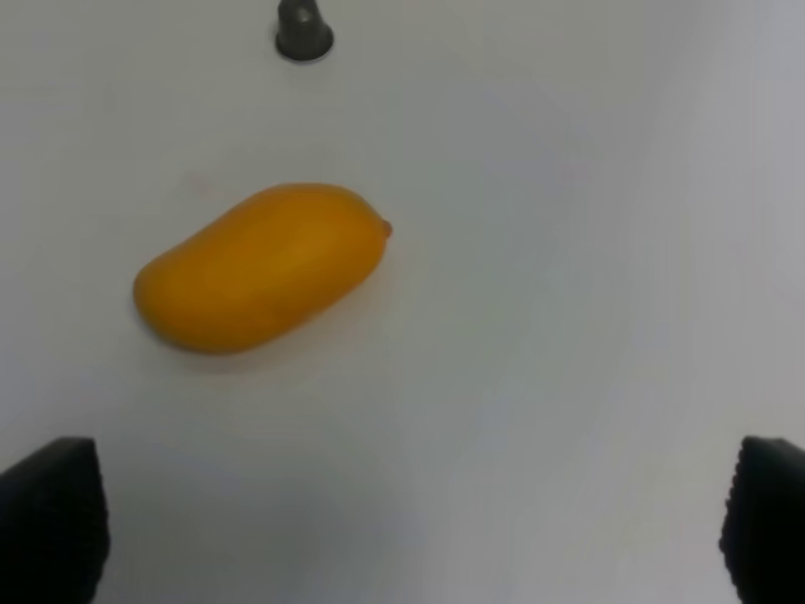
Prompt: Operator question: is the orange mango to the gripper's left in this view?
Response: yes

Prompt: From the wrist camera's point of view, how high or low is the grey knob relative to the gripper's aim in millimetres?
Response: up 53 millimetres

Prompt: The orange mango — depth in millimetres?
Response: 340 millimetres

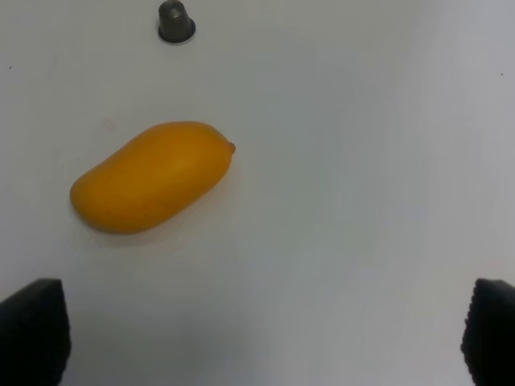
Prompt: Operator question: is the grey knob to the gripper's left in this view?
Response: yes

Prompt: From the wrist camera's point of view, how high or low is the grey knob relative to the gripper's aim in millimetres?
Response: up 52 millimetres

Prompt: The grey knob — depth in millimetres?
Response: 442 millimetres

